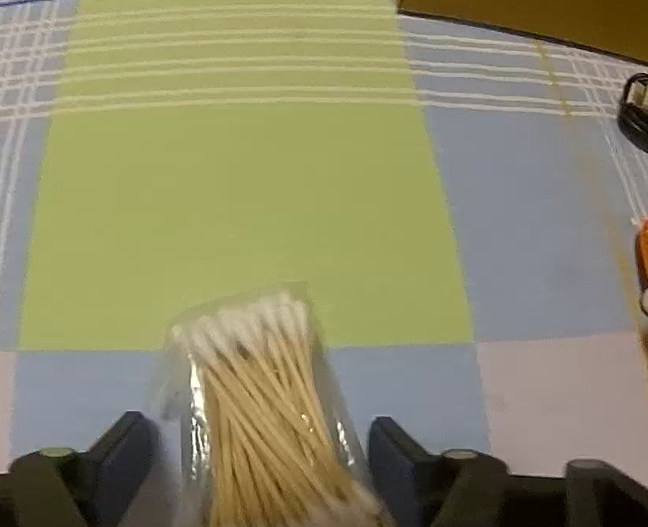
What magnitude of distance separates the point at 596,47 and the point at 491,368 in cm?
17.9

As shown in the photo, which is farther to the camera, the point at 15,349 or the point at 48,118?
the point at 48,118

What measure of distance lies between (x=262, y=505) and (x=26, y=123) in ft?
0.551

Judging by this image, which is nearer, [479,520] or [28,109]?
[479,520]

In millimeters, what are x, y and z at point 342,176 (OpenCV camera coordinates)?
(7, -31, 207)

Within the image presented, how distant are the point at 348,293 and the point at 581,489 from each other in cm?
11.3

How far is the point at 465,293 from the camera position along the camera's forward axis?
7.59 inches

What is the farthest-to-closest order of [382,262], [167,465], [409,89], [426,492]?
1. [409,89]
2. [382,262]
3. [167,465]
4. [426,492]

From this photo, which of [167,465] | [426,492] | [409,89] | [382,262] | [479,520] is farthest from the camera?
[409,89]

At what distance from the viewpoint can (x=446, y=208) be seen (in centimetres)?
20.7

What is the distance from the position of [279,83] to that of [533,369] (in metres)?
0.142

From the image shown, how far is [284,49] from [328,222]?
84mm

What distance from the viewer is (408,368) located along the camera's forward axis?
0.179m

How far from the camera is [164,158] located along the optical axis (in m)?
0.202

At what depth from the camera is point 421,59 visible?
9.39 inches

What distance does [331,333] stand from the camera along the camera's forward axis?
0.595 feet

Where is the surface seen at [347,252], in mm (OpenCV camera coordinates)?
(8, -4, 194)

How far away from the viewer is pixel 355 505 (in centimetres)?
13.6

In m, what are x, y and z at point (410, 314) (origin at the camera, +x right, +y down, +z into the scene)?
(0.028, 0.016, 0.187)

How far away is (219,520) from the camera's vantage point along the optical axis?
132 millimetres

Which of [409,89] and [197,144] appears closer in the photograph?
[197,144]

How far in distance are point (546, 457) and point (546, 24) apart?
192 mm

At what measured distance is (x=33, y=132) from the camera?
202 mm
